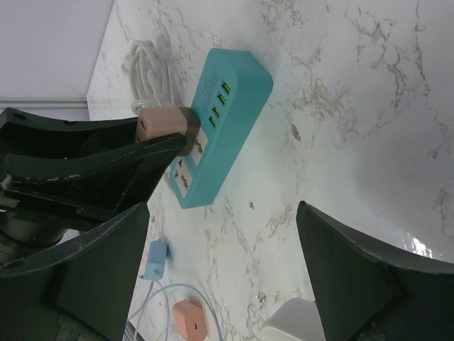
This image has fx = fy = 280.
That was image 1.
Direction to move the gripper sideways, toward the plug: left.
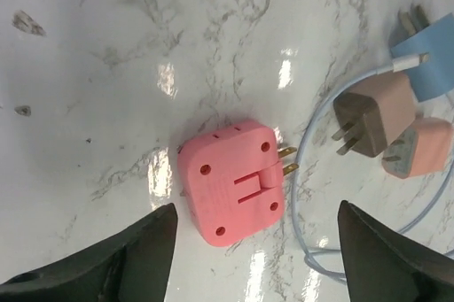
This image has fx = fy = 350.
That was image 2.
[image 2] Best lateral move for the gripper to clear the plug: left.
